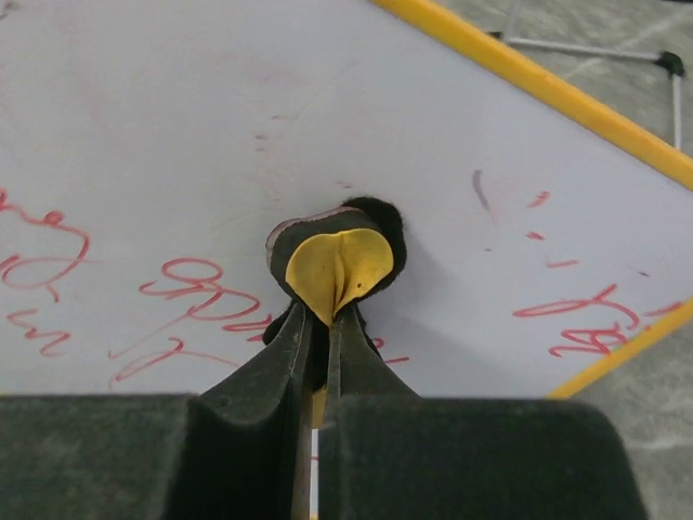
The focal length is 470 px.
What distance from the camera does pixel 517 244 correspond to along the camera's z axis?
0.141m

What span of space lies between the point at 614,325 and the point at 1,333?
258mm

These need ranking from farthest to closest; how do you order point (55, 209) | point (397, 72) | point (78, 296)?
point (78, 296) > point (55, 209) > point (397, 72)

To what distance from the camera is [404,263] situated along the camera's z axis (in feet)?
0.480

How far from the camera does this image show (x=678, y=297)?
140 mm

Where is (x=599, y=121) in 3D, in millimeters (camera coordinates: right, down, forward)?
(62, -34, 115)

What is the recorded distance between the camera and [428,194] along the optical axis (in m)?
0.137

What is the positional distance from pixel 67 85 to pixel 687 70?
1.408 ft

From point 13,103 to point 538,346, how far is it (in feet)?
0.611

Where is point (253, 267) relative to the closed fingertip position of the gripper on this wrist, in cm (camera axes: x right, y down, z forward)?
(-2.7, -1.6, 1.8)

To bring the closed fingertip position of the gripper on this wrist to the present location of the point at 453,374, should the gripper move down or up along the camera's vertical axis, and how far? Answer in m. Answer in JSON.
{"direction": "down", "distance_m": 0.026}

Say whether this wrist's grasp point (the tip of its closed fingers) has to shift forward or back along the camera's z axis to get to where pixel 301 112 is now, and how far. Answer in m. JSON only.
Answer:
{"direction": "back", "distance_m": 0.023}

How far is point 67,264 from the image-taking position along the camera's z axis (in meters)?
0.181

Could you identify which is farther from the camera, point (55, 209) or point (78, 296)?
point (78, 296)

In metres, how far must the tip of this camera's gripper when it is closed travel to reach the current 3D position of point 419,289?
0.033

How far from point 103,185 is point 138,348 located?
84mm

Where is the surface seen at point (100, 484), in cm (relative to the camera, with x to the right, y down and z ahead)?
(-1.6, 1.4, 3.0)

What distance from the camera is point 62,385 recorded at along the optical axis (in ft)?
0.768

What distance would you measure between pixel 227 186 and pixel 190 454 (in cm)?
12.0

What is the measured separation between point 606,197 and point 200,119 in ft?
0.373

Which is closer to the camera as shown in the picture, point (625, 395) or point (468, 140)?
point (468, 140)

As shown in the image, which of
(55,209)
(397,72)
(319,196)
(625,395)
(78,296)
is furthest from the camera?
(625,395)

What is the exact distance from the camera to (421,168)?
132 mm

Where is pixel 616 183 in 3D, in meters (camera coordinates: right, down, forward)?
(0.071, -0.020, 0.123)

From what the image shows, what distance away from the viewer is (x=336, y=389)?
0.082 meters

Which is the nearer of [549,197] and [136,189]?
[549,197]

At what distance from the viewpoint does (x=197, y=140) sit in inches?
5.36
